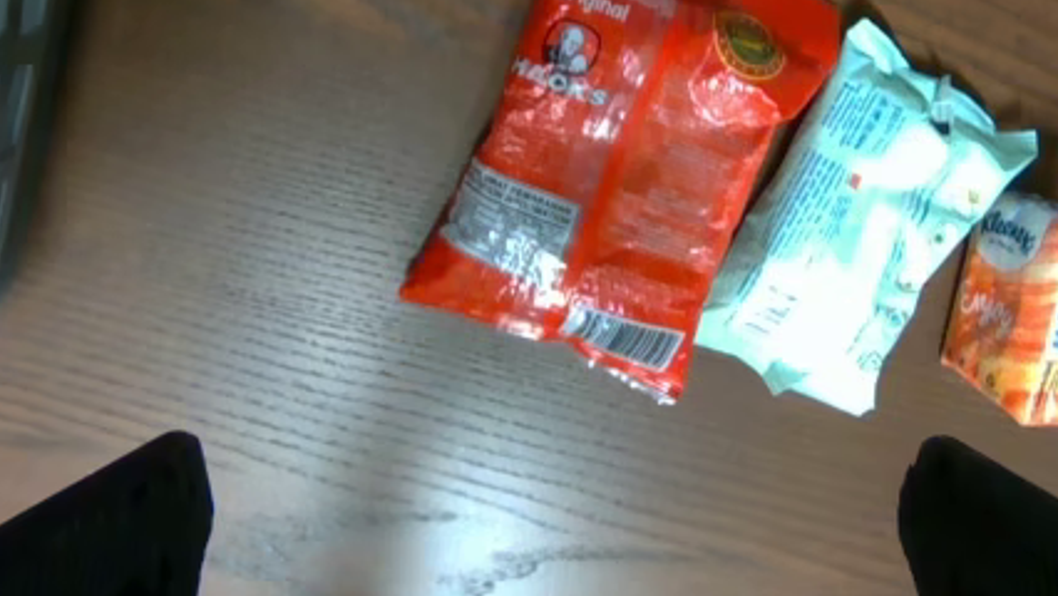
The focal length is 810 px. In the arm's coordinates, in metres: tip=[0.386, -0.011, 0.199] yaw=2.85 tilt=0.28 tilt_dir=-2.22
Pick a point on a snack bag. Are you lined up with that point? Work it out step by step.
Snack bag: at (679, 43)
Where the gripper would land: (492, 194)
Error right in the image ~ 0.060 m
Error up in the image ~ 0.049 m
Image right, in the arm's axes = (cos(yaw), sin(yaw)) = (cos(2.85), sin(2.85)) = (-0.958, 0.287)
Image up, in the arm's axes = (-sin(yaw), cos(yaw)) = (-0.287, -0.958)
Move = error right * image right + error up * image up = 0.060 * (-0.958, 0.287) + 0.049 * (-0.287, -0.958) = (-0.072, -0.030) m
Target = tip + move = (0.386, -0.011) + (-0.072, -0.030) = (0.314, -0.041) m
Distance to move = sqrt((-0.072)**2 + (-0.030)**2) = 0.078 m
Lined up (within 0.02 m)? 0.078 >= 0.02, so no
